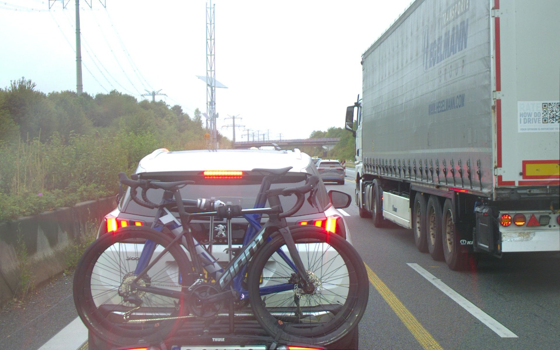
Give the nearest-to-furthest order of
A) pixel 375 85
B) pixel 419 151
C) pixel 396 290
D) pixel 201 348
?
pixel 201 348
pixel 396 290
pixel 419 151
pixel 375 85

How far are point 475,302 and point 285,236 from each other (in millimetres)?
5365

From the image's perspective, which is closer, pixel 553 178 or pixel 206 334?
pixel 206 334

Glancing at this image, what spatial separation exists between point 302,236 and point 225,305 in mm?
647

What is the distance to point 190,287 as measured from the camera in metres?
6.07

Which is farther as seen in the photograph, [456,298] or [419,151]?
[419,151]

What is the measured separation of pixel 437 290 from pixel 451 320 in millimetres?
2096

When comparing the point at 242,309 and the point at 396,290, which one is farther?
the point at 396,290

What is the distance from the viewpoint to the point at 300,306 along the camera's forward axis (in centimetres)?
613

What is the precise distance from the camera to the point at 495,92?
34.6ft

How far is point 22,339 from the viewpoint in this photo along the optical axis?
8.35 metres

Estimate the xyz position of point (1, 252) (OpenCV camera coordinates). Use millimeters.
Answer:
(-2829, 823, 10236)

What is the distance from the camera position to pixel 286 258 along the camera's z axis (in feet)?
19.9

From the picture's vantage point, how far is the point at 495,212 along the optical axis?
1049cm

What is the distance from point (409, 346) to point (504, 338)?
0.89m

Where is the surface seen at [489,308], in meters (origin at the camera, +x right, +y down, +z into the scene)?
(2.16, 1.39, 10.22)

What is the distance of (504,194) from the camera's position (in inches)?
407

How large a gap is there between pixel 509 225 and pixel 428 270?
10.0ft

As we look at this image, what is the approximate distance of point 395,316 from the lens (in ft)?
31.9

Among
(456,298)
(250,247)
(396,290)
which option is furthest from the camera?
(396,290)

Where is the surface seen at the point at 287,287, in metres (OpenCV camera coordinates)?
(0.06, 0.68, 5.93)

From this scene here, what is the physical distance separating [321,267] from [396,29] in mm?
13445

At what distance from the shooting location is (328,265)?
6.24 m
